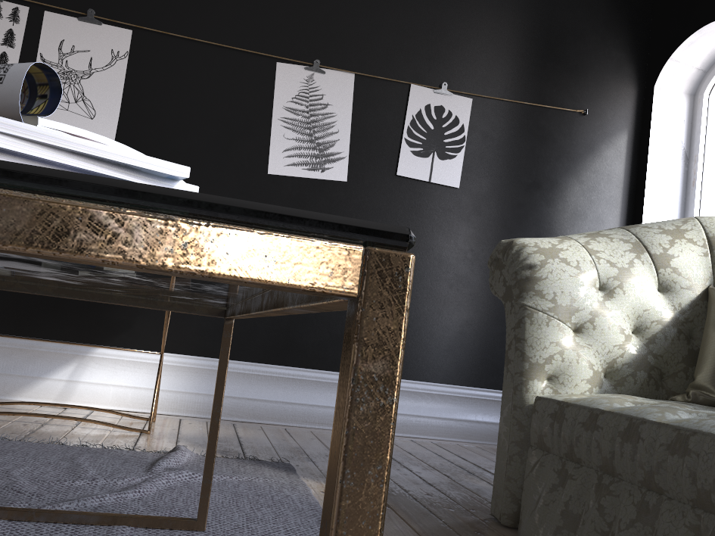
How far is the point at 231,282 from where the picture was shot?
292 millimetres

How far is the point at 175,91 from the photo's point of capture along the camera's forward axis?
12.4 feet

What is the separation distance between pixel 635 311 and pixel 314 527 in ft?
4.08

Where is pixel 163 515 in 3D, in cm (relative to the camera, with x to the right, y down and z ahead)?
(-50, 64, 171)

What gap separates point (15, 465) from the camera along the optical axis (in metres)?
2.05

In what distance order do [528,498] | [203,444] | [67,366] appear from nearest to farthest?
[528,498] < [203,444] < [67,366]

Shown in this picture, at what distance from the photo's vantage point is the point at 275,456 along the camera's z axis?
2.77 m

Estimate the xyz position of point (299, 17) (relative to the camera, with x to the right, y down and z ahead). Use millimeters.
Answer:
(-342, -1465, 3975)

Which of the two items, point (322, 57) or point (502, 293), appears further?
point (322, 57)

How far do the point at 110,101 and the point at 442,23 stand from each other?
6.66ft

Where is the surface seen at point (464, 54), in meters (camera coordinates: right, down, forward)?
(0.67, -1.33, 4.21)

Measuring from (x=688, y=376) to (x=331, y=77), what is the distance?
2.64 meters

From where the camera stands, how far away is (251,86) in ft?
12.7

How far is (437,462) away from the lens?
3127 mm

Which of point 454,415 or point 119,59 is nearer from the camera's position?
point 119,59

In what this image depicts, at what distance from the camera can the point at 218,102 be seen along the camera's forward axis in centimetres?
382

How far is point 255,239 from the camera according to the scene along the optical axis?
285 millimetres

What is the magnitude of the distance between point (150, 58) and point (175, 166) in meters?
3.50

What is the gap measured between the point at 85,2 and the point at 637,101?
3.44 meters

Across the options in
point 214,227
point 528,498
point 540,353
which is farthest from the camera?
point 540,353

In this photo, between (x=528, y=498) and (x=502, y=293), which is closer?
(x=528, y=498)

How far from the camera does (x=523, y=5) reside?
4.33 m

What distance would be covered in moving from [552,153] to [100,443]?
3150 millimetres
